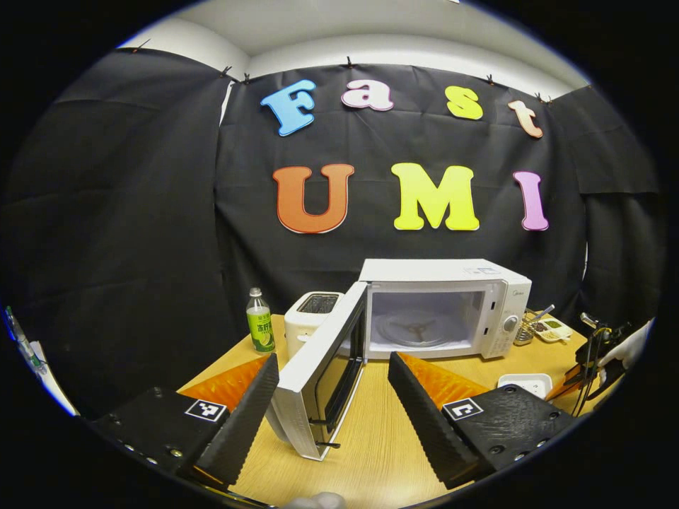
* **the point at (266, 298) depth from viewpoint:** 82.5 centimetres
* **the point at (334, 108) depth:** 74.2 centimetres
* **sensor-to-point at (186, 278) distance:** 66.5 centimetres
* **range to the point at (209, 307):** 74.3 centimetres
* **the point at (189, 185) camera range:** 64.6 centimetres
